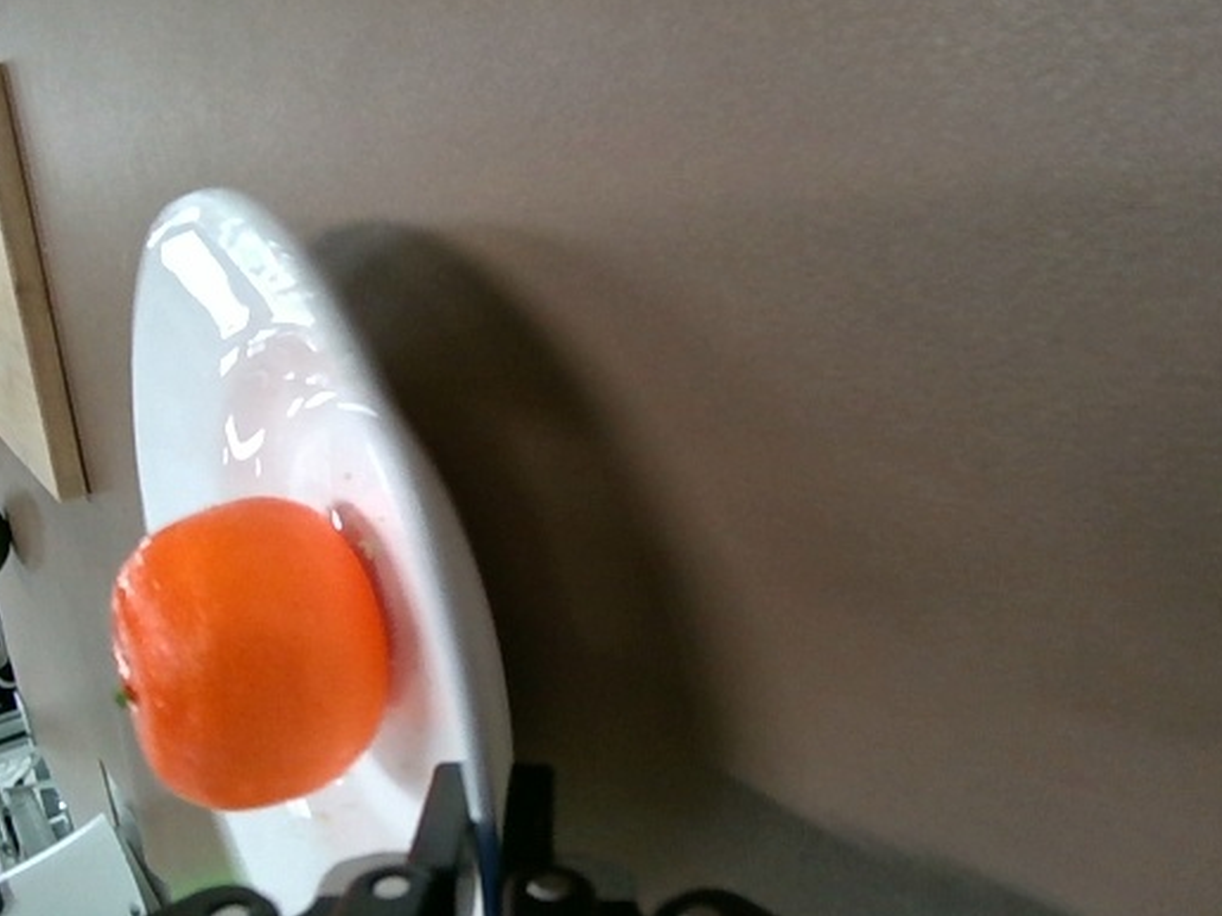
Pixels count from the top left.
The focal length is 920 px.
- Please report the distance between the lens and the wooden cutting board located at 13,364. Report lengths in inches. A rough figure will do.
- about 22 inches
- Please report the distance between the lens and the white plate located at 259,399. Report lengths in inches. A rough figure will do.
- about 9 inches
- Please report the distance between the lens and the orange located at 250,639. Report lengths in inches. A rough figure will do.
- about 7 inches
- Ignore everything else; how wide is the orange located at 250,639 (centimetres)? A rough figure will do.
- about 6 centimetres
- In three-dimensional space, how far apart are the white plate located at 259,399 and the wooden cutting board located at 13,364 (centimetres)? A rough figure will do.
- about 41 centimetres
